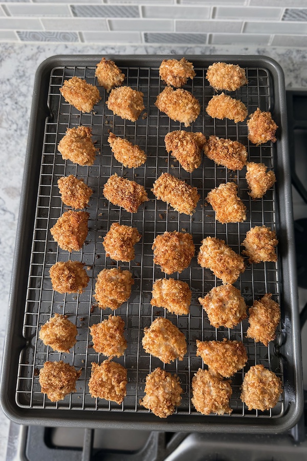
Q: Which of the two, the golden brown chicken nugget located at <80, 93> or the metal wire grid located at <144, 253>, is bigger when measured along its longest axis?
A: Of the golden brown chicken nugget located at <80, 93> and the metal wire grid located at <144, 253>, the one you would call bigger is the metal wire grid.
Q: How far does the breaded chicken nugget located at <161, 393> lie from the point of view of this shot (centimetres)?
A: Looking through the camera, the breaded chicken nugget located at <161, 393> is about 57.4 cm away.
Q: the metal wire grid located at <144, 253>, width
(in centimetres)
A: The metal wire grid located at <144, 253> has a width of 27.5 cm.
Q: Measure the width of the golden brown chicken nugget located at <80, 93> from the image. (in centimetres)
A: The true width of the golden brown chicken nugget located at <80, 93> is 3.1 cm.
